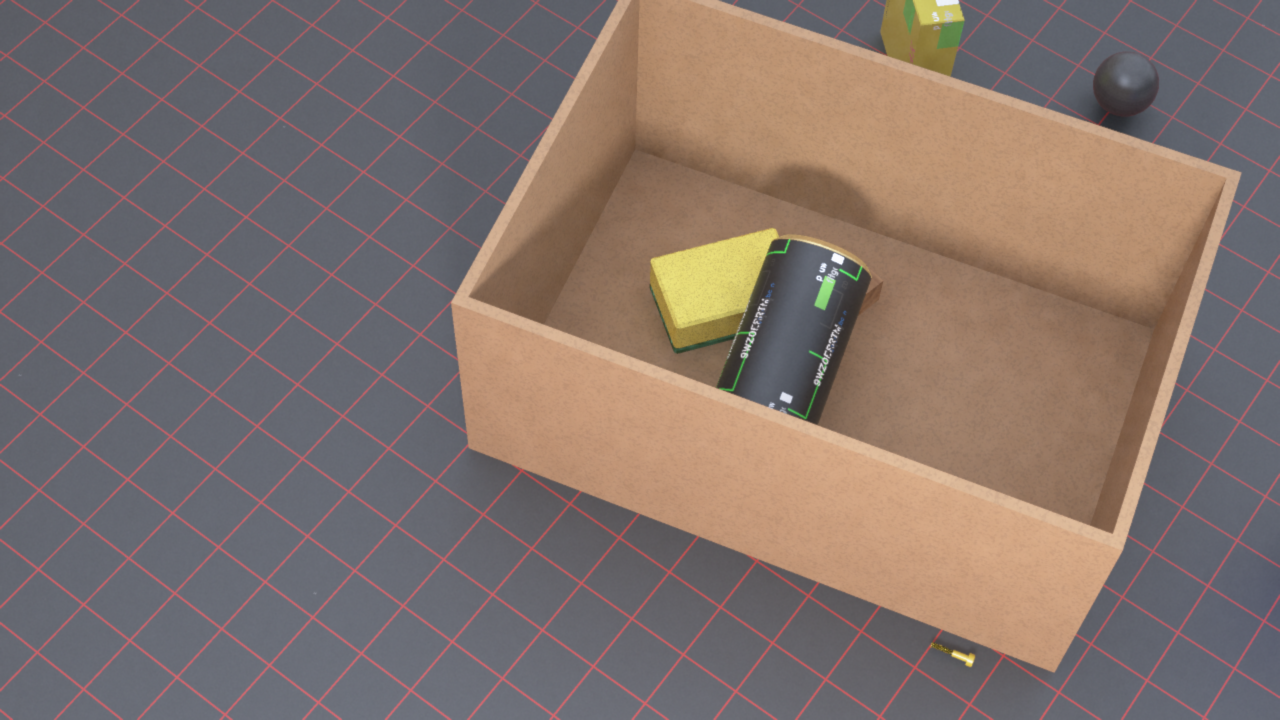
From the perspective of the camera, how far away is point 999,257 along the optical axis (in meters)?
1.252

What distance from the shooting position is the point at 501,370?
109.4 centimetres

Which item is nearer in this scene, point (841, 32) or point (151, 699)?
point (151, 699)

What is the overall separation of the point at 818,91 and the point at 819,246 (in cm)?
10.2

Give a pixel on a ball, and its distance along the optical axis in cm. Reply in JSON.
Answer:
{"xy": [1126, 83], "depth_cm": 130.6}

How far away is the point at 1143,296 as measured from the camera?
1.225m

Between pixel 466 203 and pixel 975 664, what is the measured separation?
1.490 feet

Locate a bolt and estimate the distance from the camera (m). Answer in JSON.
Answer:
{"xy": [955, 654], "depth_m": 1.128}

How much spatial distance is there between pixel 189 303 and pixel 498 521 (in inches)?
10.16

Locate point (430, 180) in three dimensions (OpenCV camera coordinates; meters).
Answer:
(-0.142, -0.122, 1.302)

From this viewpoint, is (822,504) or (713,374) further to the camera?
(713,374)

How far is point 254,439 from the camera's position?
119.8cm

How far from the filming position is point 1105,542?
98.5 centimetres

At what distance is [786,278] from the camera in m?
1.156

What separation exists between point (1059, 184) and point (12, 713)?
693 millimetres

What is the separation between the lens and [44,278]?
125.5 cm

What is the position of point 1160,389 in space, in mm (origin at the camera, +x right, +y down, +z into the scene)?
(280, 16, 1032)

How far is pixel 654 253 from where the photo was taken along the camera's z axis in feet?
4.171
